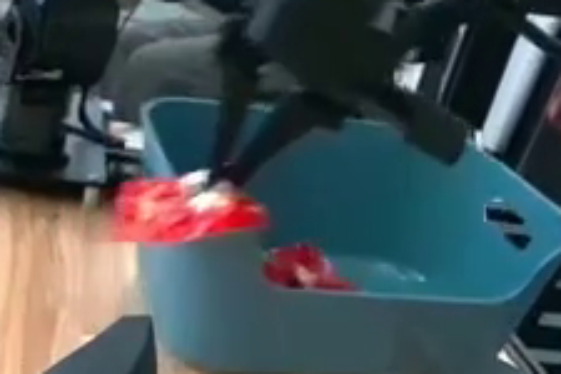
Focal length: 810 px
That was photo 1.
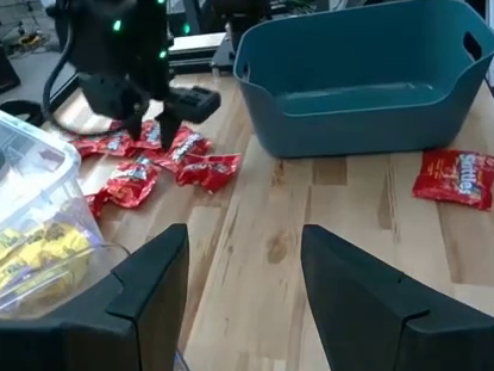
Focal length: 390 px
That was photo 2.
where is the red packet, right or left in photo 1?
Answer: left
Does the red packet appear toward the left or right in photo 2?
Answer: right
